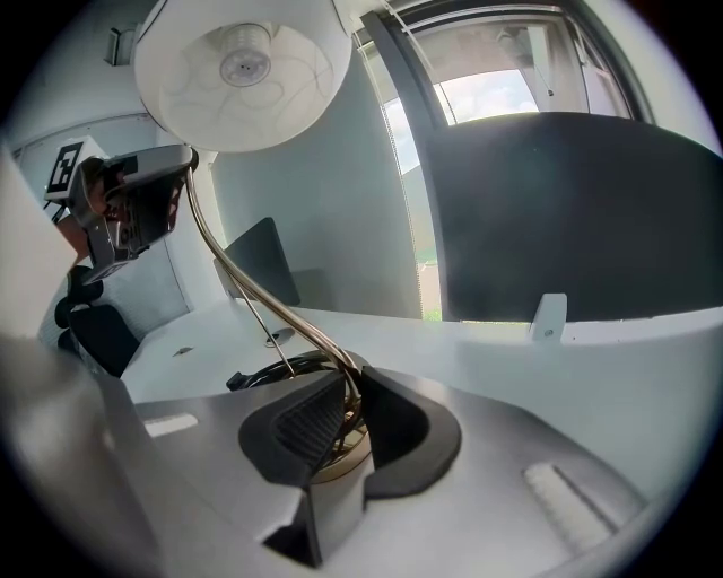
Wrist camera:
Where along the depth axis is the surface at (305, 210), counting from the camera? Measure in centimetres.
Close to 52.7cm.
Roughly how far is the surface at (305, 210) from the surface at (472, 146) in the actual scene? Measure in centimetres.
Close to 51.2cm.
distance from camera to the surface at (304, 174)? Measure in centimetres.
About 47.6cm.
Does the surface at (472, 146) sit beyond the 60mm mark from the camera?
yes
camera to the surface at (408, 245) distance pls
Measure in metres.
Roughly 0.399m from the viewpoint.
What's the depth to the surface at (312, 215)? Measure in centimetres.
Somewhere near 51.9cm.
